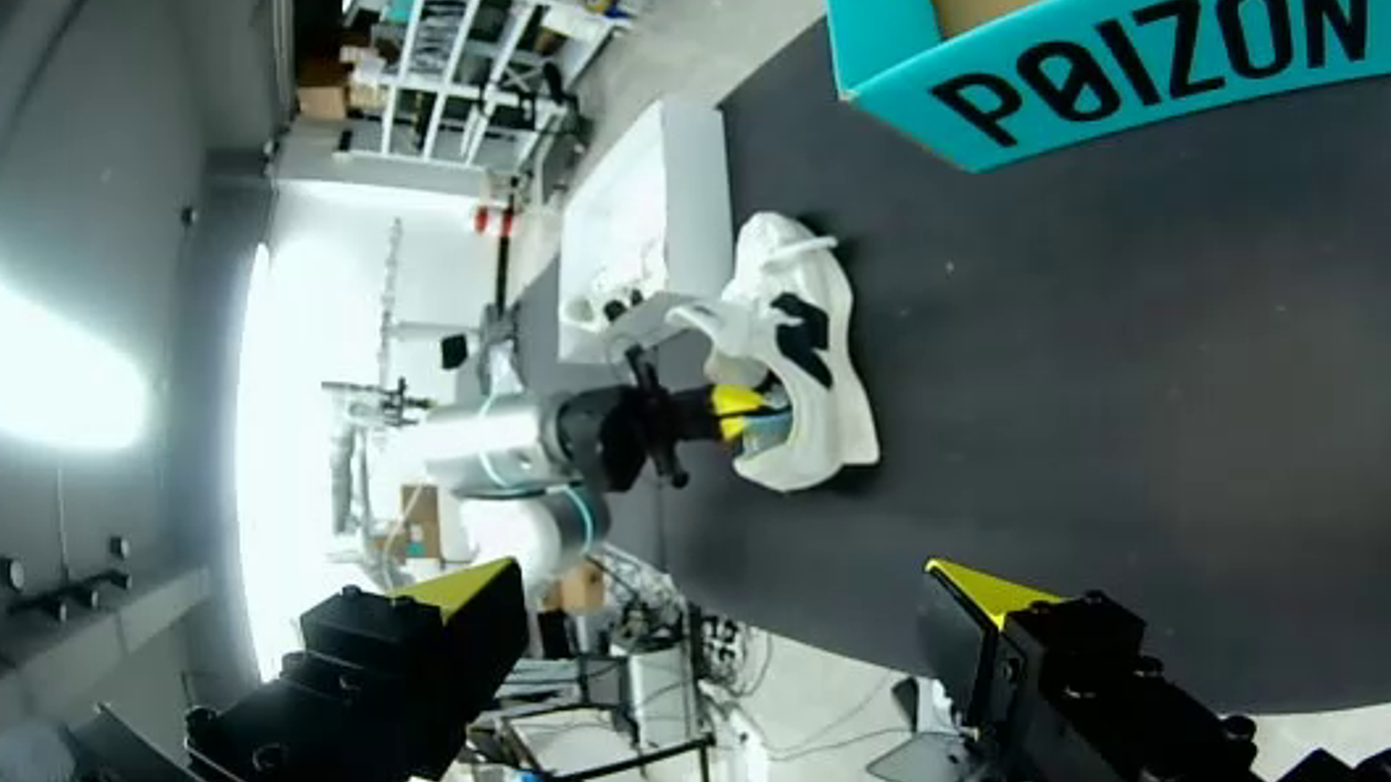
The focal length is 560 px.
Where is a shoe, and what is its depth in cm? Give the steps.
Position in the image: (778, 319)
Opposite edges: (710, 378), (850, 325)
Apparent span = √((850 - 710)² + (378 - 325)²) = 150 px
Actual span ≈ 14.0 cm
Distance from the camera = focal length · actual span / apparent span = 560 · 14.0 / 150 = 52.3 cm
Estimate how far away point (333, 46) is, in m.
3.412
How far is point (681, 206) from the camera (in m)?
0.655
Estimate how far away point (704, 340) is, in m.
0.733
